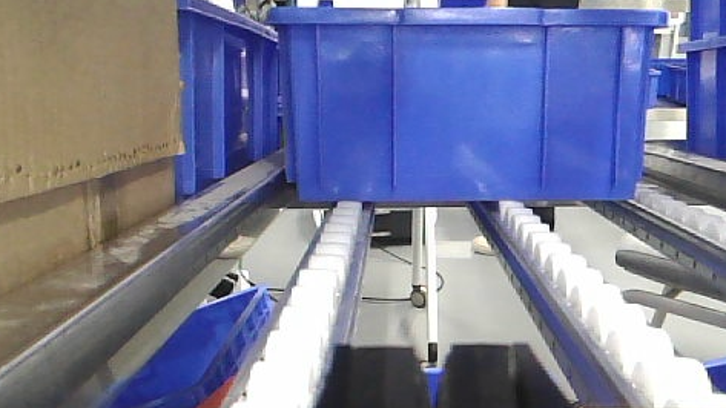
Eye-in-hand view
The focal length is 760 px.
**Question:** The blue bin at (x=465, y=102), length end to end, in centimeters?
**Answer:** Roughly 33.1 centimeters.

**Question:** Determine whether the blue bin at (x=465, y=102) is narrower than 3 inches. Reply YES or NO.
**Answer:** NO.

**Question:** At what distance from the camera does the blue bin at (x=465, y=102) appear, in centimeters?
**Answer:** That's 67.9 centimeters.

